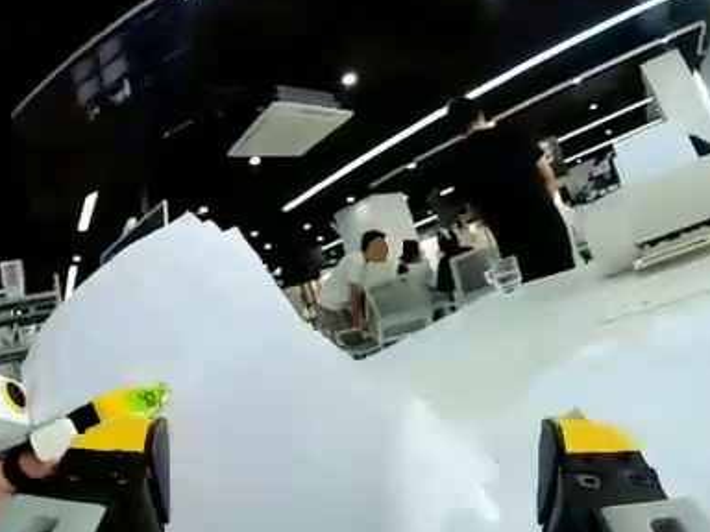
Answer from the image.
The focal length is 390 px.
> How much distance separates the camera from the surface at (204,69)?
63.3cm.
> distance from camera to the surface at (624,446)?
7.6cm.
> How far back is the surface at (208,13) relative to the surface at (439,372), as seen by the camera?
155.2cm.
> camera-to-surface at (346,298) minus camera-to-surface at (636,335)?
302.6cm.
